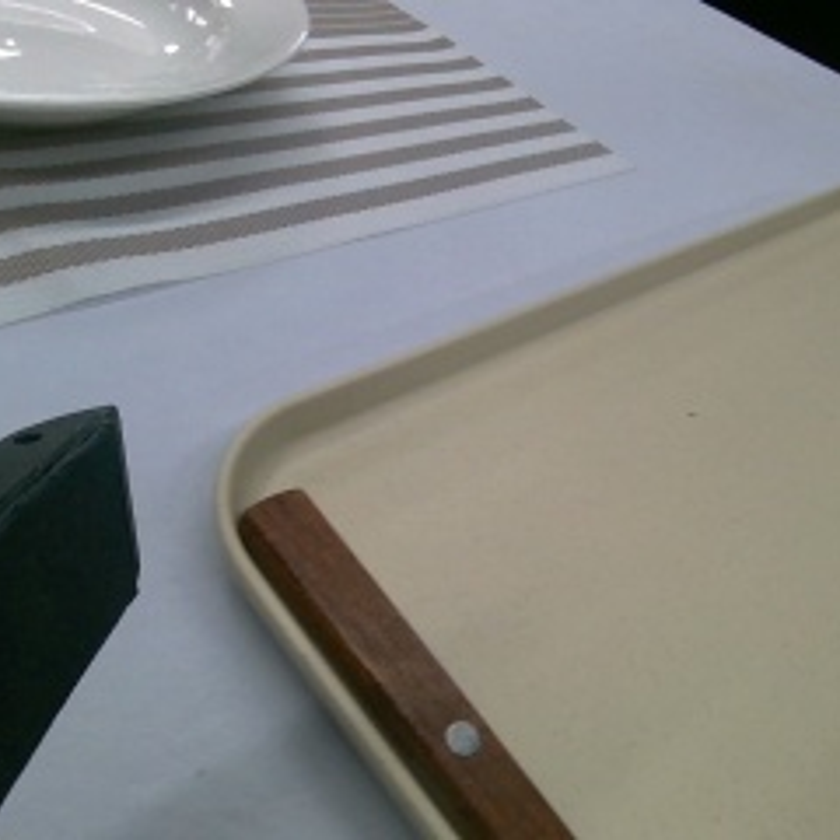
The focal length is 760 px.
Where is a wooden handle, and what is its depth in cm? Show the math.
Position in the image: (491, 803)
Opposite edges: (364, 706), (431, 654)
Span in pixels = √((431 − 364)² + (706 − 654)²) = 85 px
True span ≈ 1.5 cm
Distance = focal length × true span / span in pixels = 760 × 1.5 / 85 = 13.4 cm
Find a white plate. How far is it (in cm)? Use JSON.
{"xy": [12, 61], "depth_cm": 27.5}
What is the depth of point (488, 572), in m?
0.17
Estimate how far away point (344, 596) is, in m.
0.14
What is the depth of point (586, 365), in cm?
23.1
